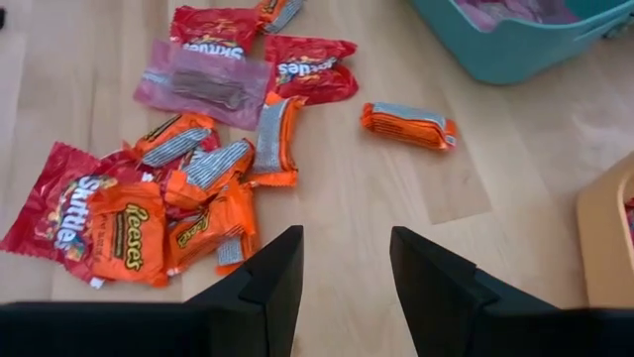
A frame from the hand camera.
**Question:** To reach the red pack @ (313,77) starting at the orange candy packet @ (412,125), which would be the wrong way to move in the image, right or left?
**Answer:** Right

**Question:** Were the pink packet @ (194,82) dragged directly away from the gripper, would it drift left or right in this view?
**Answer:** Left

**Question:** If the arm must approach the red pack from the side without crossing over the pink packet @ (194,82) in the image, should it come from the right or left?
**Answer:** Right

